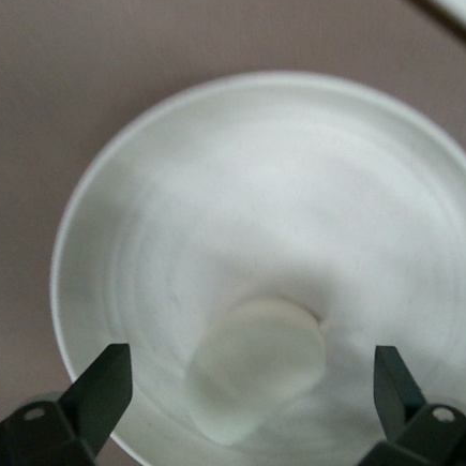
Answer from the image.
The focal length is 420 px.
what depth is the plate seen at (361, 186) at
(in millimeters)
Approximately 180 millimeters
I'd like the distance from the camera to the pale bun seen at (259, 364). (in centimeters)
Approximately 19.2 centimeters
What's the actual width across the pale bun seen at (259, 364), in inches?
Approximately 2.0 inches
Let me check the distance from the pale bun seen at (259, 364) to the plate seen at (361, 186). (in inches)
Approximately 3.7 inches
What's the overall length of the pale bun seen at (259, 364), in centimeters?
Approximately 7.4 centimeters
